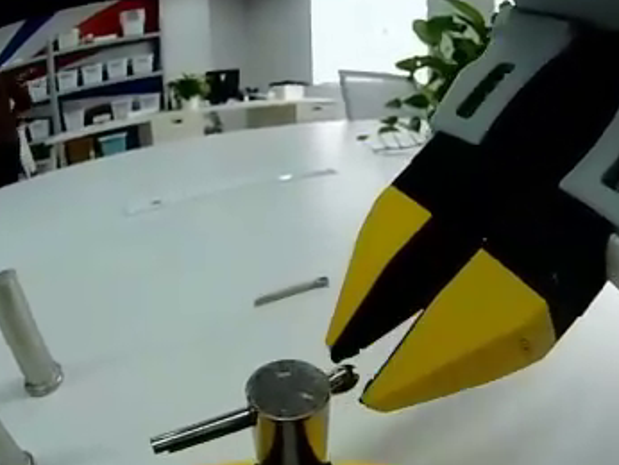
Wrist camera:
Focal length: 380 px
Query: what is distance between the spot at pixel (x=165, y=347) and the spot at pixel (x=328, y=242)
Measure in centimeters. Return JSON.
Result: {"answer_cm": 16.7}
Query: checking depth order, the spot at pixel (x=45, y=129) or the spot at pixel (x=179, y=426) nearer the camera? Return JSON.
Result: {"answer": "spot at pixel (x=179, y=426)"}
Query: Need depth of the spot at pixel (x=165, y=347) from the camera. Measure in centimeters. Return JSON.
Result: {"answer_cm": 18.8}
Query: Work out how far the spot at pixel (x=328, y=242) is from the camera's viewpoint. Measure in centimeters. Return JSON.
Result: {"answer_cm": 31.6}
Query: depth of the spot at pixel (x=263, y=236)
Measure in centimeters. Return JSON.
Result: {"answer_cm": 32.7}
